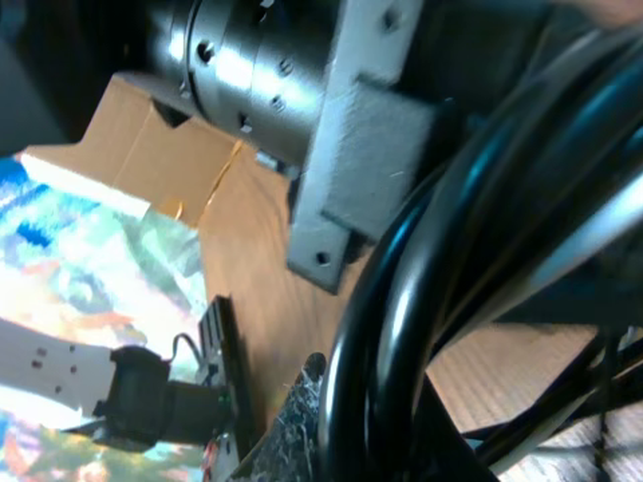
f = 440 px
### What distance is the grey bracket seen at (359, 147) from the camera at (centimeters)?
6.9cm

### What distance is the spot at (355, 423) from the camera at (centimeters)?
6.5cm

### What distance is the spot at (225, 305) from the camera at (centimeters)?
64.4cm

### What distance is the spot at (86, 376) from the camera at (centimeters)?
40.8cm

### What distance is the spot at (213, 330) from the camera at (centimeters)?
62.1cm

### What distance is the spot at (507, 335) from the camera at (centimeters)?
26.7cm

